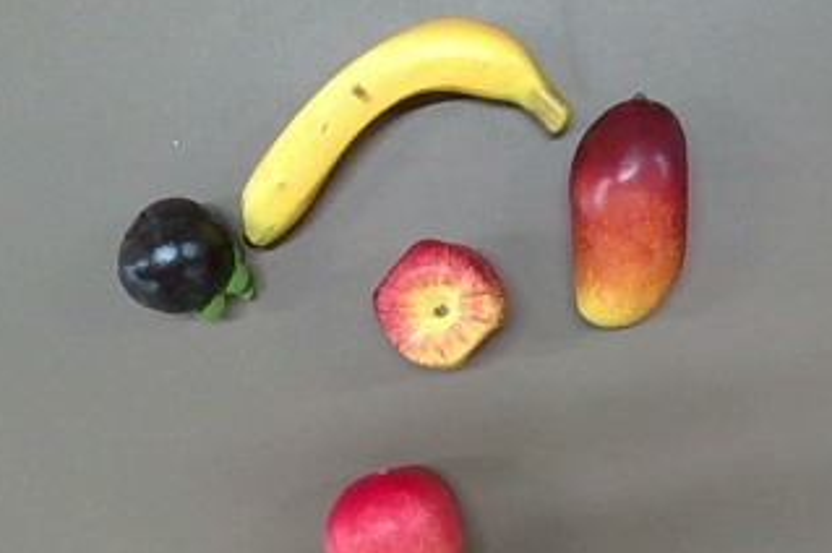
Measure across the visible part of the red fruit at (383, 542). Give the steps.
Real span ≈ 7.5 cm
Edge pixels: (327, 542), (462, 542)
Span in the image = 462 - 327 = 135 px
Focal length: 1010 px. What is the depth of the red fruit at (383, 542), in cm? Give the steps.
Distance = focal length · real span / span in the image = 1010 · 7.5 / 135 = 56.1 cm
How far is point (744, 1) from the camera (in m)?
0.553
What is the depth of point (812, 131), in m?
0.566
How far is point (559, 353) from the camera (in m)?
0.594
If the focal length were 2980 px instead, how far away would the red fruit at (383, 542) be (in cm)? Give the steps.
Distance = focal length · real span / span in the image = 2980 · 7.5 / 135 = 165.6 cm
